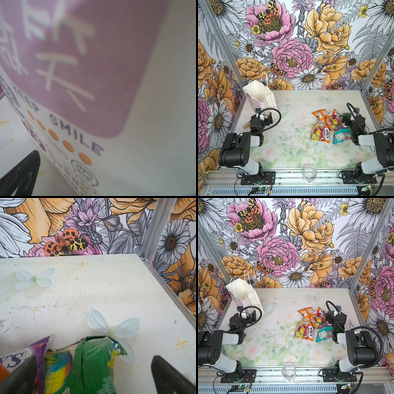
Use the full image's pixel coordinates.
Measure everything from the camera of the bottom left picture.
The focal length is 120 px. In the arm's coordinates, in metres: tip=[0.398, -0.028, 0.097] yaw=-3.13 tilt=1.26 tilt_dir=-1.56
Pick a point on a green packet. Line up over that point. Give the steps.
Green packet: at (93, 371)
Where the gripper would land: (92, 371)
Offset right in the picture ≈ 0.000 m
Offset up in the picture ≈ 0.000 m
Picture right, in the arm's axes = (cos(yaw), sin(yaw)) = (cos(-3.13), sin(-3.13)) = (-1.000, -0.012)
Picture up, in the arm's axes = (-sin(yaw), cos(yaw)) = (0.012, -1.000)
Move = offset right * picture right + offset up * picture up = 0.000 * (-1.000, -0.012) + 0.000 * (0.012, -1.000) = (0.000, 0.000) m
Goal = tip + move = (0.398, -0.028) + (0.000, 0.000) = (0.398, -0.028) m
Distance to move = sqrt(0.000^2 + 0.000^2) = 0.000 m
Lined up to begin with (within 0.02 m)? 0.000 < 0.02, so yes
